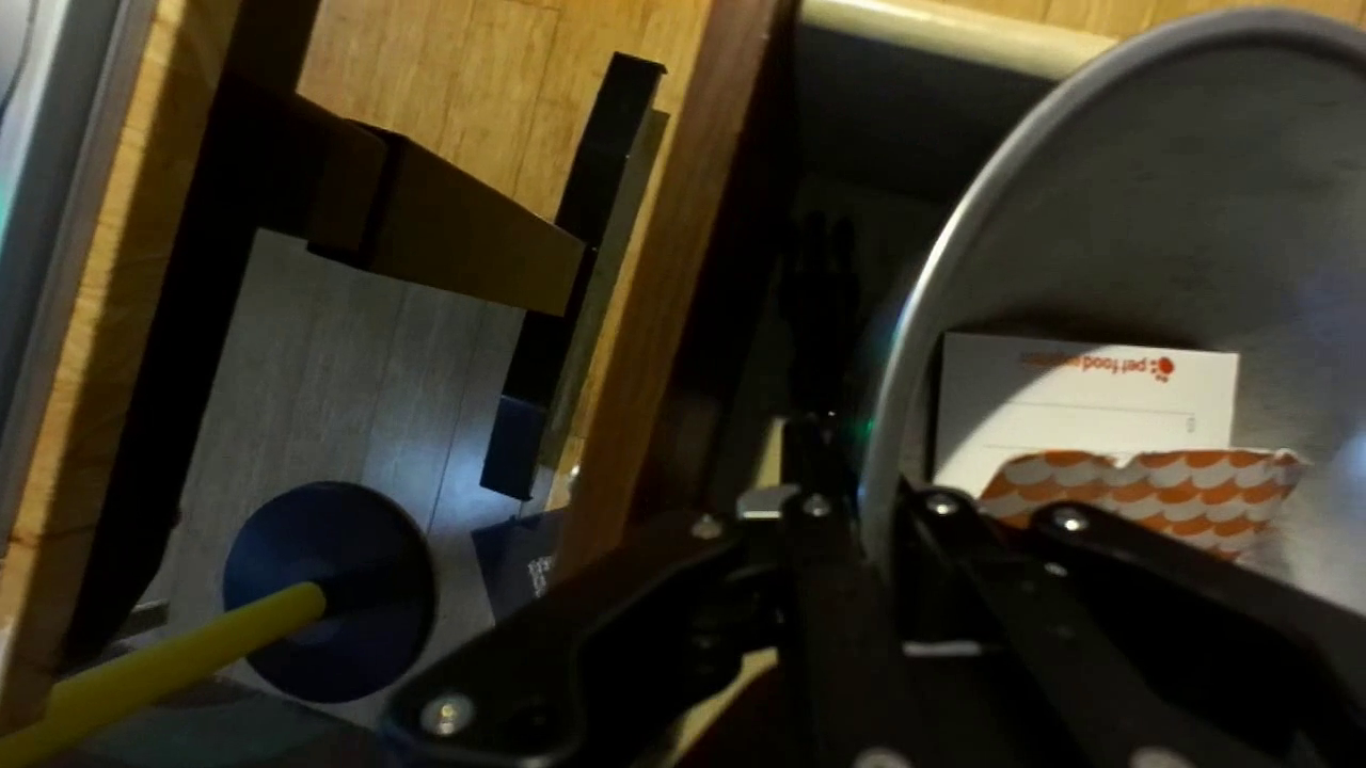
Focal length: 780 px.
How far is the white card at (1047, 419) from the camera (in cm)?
21.3
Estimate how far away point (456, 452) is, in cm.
123.9
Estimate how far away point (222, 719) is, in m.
1.282
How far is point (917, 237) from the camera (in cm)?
33.1
